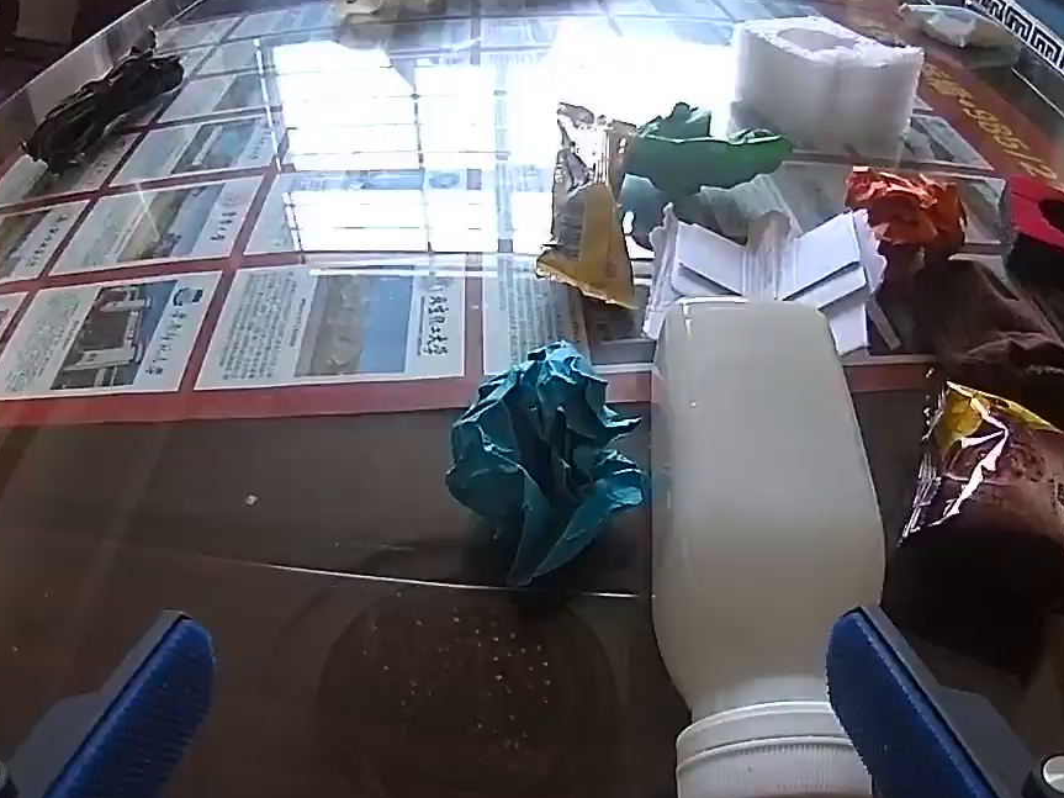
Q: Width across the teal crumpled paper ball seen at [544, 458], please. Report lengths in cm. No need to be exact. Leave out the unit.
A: 5
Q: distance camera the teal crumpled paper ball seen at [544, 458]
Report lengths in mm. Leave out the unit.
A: 194
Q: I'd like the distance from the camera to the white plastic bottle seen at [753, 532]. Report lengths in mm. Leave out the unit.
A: 148
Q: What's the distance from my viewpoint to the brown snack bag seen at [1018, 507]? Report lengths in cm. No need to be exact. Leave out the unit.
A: 17
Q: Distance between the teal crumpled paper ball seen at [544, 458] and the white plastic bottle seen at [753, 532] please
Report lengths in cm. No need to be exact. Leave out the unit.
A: 6
